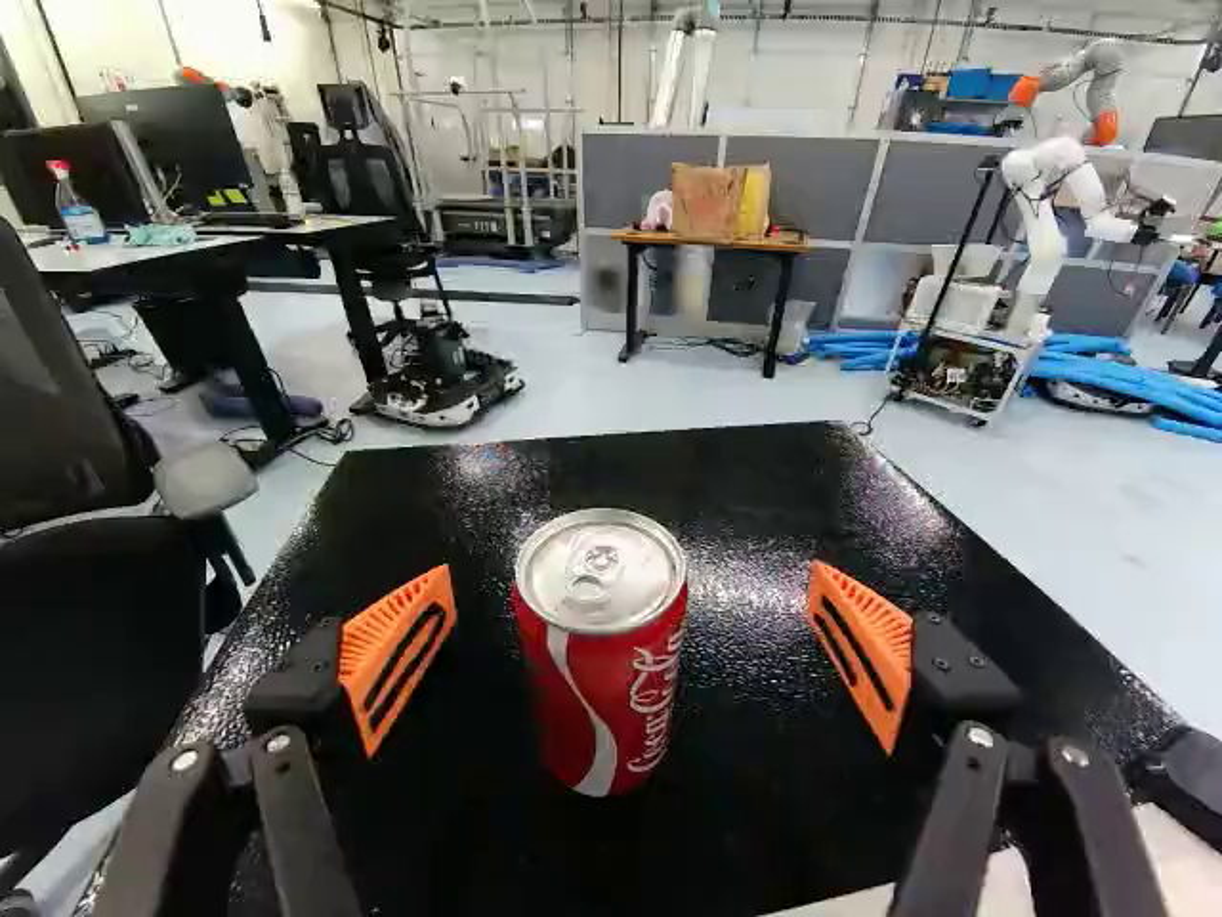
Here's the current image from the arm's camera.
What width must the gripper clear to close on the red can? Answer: 1.9 in
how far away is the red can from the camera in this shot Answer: 5.6 in
